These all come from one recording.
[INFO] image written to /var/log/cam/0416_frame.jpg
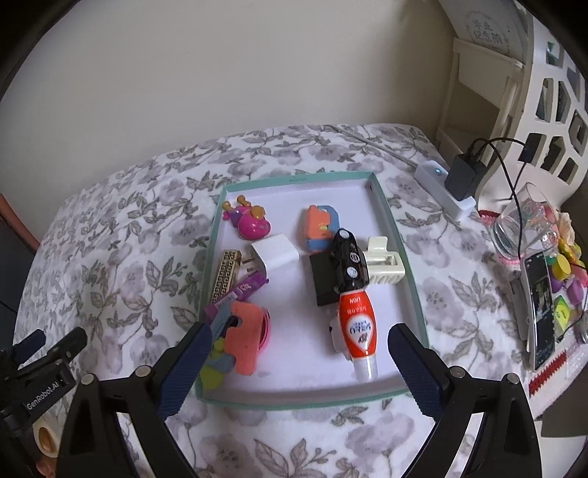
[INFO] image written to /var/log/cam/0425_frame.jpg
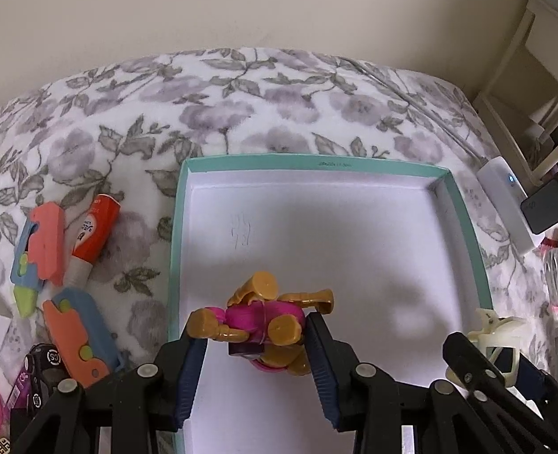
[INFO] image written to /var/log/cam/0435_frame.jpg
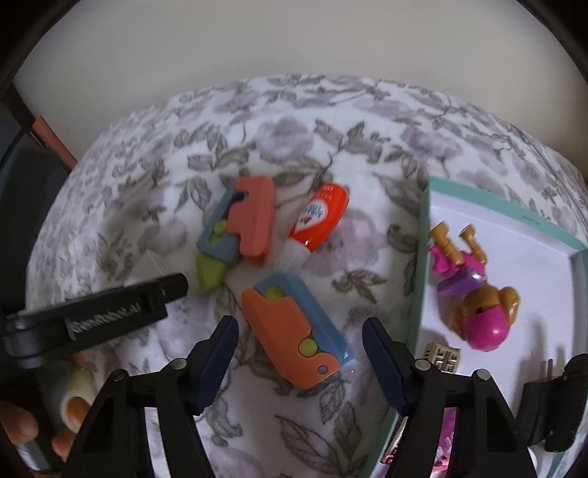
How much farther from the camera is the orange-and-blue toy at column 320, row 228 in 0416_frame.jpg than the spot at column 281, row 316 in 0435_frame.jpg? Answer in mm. 131 millimeters
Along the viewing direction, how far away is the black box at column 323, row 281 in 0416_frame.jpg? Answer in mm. ~226 millimeters
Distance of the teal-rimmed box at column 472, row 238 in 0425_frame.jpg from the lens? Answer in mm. ~189 millimeters
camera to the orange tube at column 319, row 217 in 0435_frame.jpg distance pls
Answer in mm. ~147 millimeters
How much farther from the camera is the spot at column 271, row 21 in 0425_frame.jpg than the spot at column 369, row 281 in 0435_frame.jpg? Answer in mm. 161 millimeters
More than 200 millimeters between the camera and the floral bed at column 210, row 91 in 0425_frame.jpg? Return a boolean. True
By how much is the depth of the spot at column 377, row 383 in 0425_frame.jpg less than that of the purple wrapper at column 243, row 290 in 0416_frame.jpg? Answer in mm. 174 millimeters
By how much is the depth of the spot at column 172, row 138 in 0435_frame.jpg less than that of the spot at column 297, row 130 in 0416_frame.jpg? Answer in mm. 183 millimeters
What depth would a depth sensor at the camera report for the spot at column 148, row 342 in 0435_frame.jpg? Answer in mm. ~152 millimeters
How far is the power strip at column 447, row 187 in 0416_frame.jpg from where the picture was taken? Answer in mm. ~285 millimeters
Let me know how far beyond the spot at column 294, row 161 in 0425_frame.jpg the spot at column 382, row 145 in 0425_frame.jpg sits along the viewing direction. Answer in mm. ~57 millimeters
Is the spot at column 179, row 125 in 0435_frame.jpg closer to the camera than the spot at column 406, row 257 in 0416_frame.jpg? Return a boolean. False
